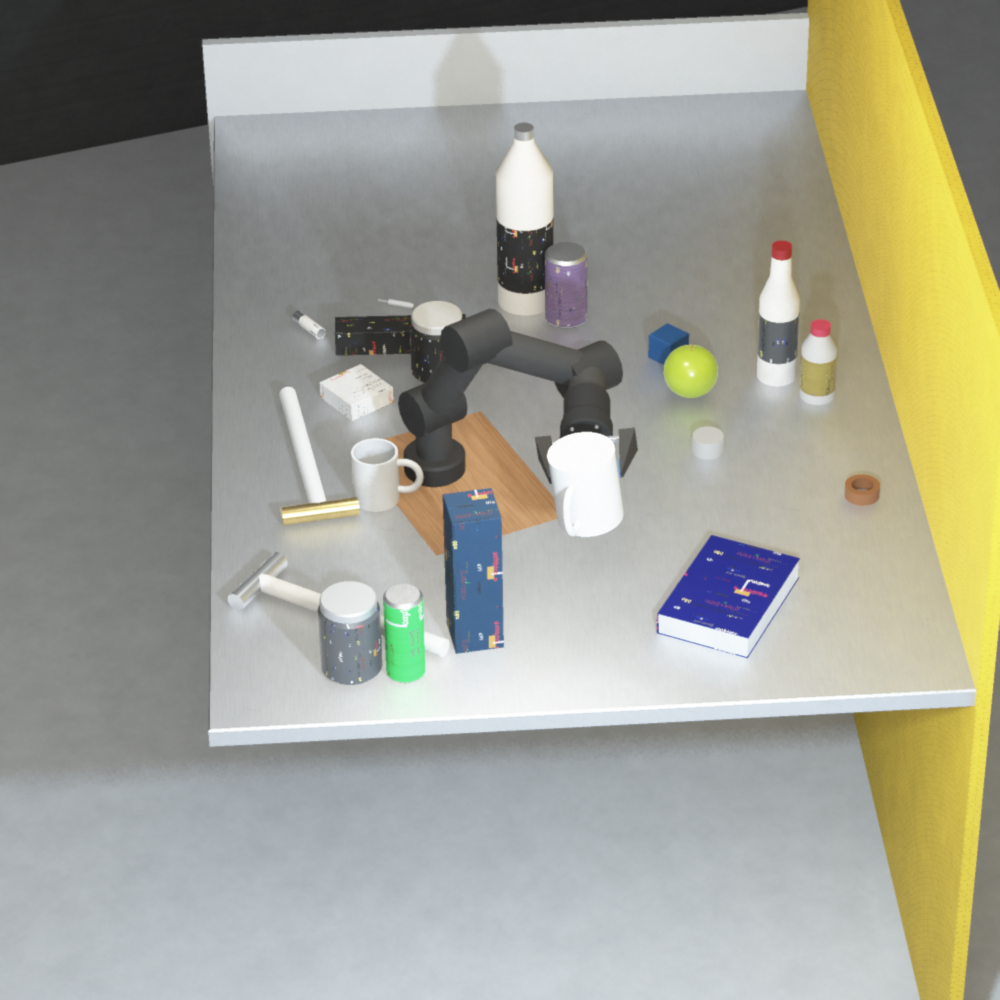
1. What's the distance from my viewpoint to the point at (x=766, y=334) in meters? Reply in plain English.
The camera is separated from the point at (x=766, y=334) by 4.97 m.
2. What distance is there between the hammer at (x=309, y=473) and the block at (x=665, y=342) in meters? Reply in plain English.
Between the hammer at (x=309, y=473) and the block at (x=665, y=342), the distance is 0.61 m.
3. Say whether the hammer at (x=309, y=473) is located less than 9 m from the camera that shot this. Answer yes or no.
yes
4. How much distance separates the camera from the block at (x=665, y=342) in meters? Reply in plain English.
The distance between the lens and the block at (x=665, y=342) is 5.04 m.
5. what depth is the cylinder at (x=707, y=443) at
Use meters. Reply in plain English.
From where the picture was taken, the cylinder at (x=707, y=443) is about 4.85 m away.
6. Is the mug at (x=585, y=484) or the point at (x=205, y=543) the nearer one? Reply in plain English.
Checking the mug at (x=585, y=484) against the point at (x=205, y=543), the one with less depth is the mug at (x=585, y=484).
